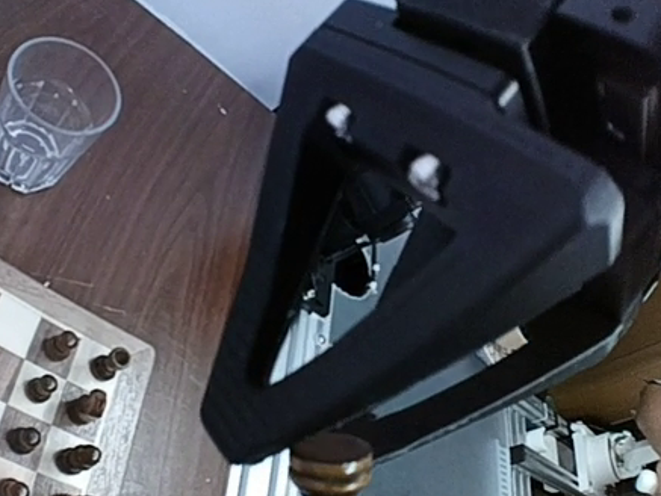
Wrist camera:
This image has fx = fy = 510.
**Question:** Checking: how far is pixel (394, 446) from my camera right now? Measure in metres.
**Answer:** around 0.124 metres

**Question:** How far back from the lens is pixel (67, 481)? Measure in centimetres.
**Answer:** around 24.9 centimetres

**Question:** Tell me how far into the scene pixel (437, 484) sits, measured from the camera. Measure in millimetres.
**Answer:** around 548 millimetres

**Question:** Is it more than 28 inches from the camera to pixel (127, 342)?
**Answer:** no

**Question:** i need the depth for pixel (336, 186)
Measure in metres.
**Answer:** around 0.095 metres

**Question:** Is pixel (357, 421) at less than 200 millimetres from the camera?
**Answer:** yes

